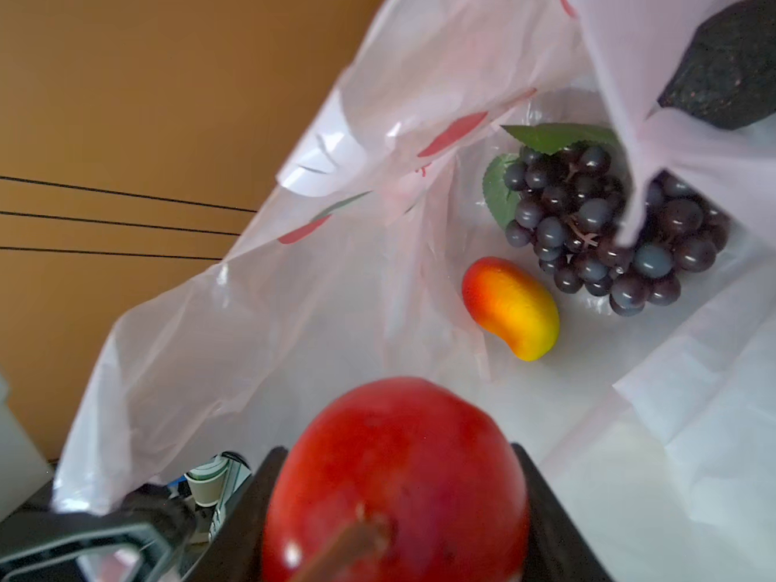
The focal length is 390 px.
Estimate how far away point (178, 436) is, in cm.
19.3
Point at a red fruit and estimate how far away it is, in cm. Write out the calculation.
Position in the image: (402, 454)
Edge pixels: (274, 489), (526, 489)
Apparent size = 526 - 274 = 252 px
Actual size ~ 4.3 cm
Distance from the camera = focal length * actual size / apparent size = 390 * 4.3 / 252 = 6.7 cm
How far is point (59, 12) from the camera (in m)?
0.36
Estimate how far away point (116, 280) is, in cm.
49.0
